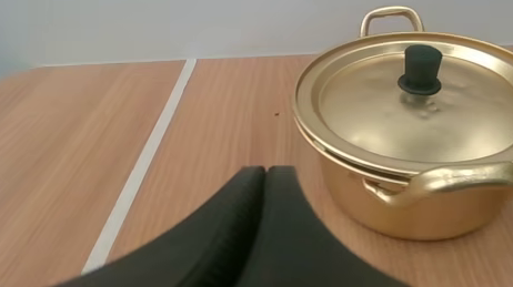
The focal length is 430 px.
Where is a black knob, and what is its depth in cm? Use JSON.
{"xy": [424, 58], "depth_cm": 26.6}
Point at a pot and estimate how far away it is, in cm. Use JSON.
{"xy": [426, 124], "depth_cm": 25.5}
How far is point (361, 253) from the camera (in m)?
0.270
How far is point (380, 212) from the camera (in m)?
0.261
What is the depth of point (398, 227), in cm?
26.6
